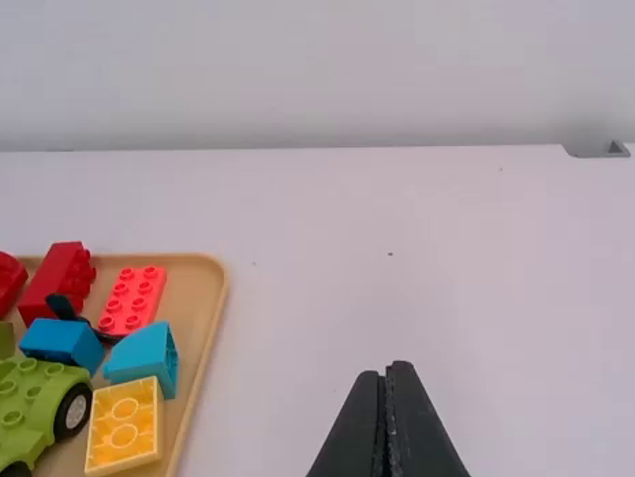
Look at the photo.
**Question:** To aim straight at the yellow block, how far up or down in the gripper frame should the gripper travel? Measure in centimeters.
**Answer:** 14.7 cm down

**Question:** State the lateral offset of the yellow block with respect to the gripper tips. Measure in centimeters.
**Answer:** 13.2 cm to the left

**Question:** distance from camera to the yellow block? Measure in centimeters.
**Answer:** Approximately 26.7 cm

